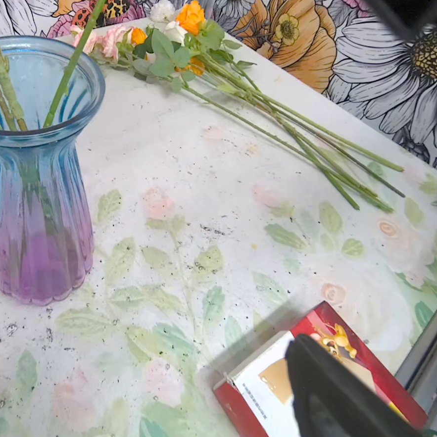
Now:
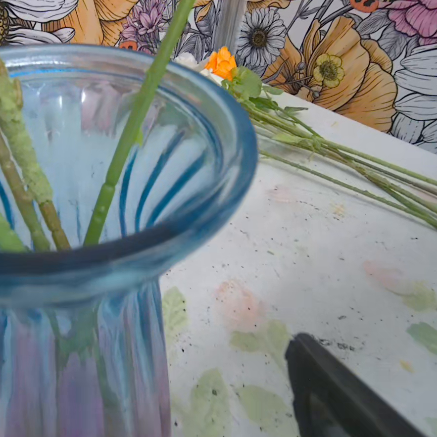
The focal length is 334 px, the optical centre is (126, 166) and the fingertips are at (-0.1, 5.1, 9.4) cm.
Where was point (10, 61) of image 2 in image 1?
[6, 48]
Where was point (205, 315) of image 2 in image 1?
[133, 207]
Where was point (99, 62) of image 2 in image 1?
[52, 51]
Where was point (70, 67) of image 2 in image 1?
[34, 50]
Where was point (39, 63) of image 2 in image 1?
[17, 45]
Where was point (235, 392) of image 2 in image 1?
[141, 249]
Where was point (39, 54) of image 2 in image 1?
[17, 41]
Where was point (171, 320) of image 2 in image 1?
[109, 207]
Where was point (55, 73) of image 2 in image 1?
[26, 52]
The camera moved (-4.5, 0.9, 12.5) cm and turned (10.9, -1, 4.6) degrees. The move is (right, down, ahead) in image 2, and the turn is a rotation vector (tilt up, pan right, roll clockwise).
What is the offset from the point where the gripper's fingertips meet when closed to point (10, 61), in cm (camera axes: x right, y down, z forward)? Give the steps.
Same point in image 1: (6, 48)
Lens distortion: small, but non-square pixels can throw off triangulation
Depth by eye: about 12.2 cm
Right of the camera: about -4.2 cm
Down from the camera: about -3.6 cm
Offset = (right, down, depth) - fingertips = (-4.2, -3.6, 12.2) - (-0.1, 5.1, 9.4) = (-4.1, -8.7, 2.8) cm
Would the fingertips close on that exact spot? no
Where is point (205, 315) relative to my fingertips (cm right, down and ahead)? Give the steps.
Same point in image 1: (133, 207)
Lens distortion: small
Corrected for the turn = (133, 207) rotated by (-10.9, 1, -4.6) degrees = (145, 273)
Parallax in x = 145 - 205 = -60 px
Pixels from centre = 145 - 126 = 19 px
Depth = (focal length * move right - pixels from centre * move ahead) / parallax = (334 * (-4.5) - 19 * 12.5) / (-60) = (-1503 - 237.5) / (-60) = -1740.5 / (-60) = 29.0 cm
Right of the camera: about 6.9 cm
Down from the camera: about 12.1 cm
Offset = (right, down, depth) - fingertips = (6.9, 12.1, 29.0) - (-0.1, 5.1, 9.4) = (7.0, 7.0, 19.6) cm
Would the fingertips close on that exact spot? no
